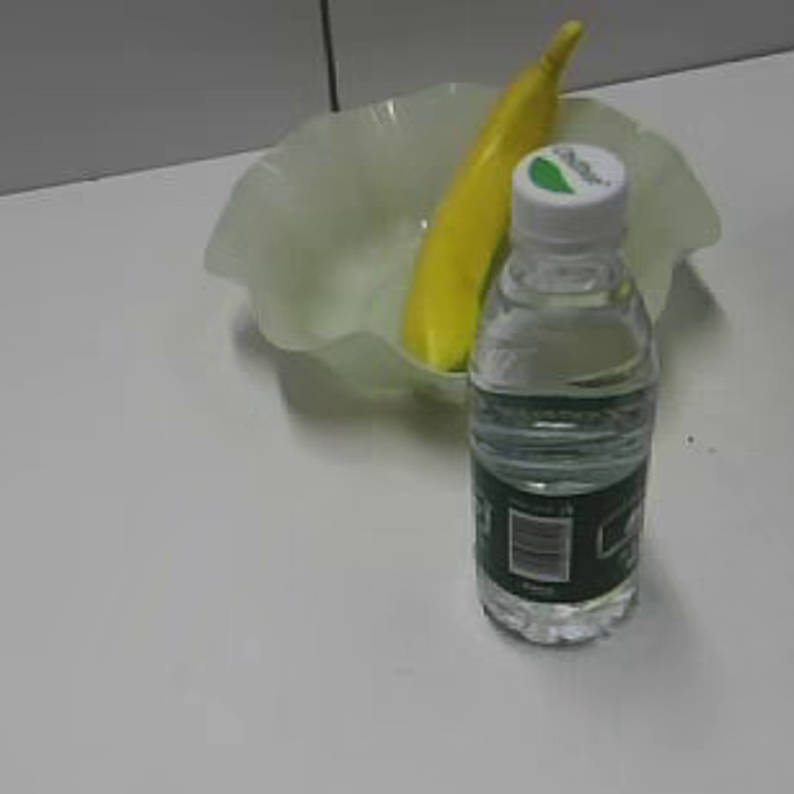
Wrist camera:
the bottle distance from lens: 37.6 centimeters
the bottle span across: 5.6 centimeters
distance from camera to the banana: 56.9 centimeters
